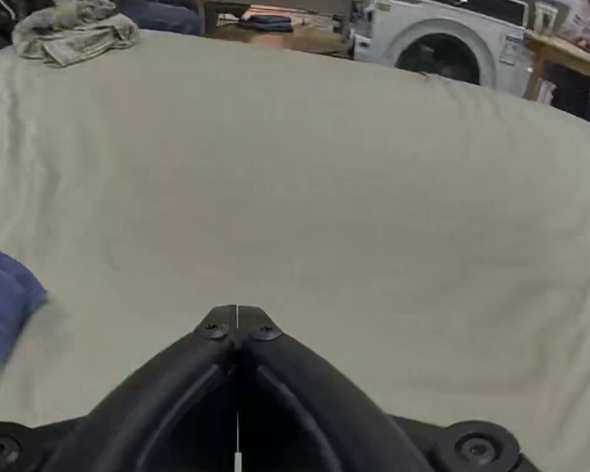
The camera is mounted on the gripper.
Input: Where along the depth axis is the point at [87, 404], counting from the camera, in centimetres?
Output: 18.1
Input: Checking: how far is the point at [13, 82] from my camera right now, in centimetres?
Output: 48.7
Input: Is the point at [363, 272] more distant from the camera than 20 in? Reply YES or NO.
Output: NO.
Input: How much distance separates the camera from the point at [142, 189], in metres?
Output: 0.337
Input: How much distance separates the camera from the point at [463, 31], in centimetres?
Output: 101.9
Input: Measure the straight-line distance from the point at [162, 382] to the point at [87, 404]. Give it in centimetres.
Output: 17.3
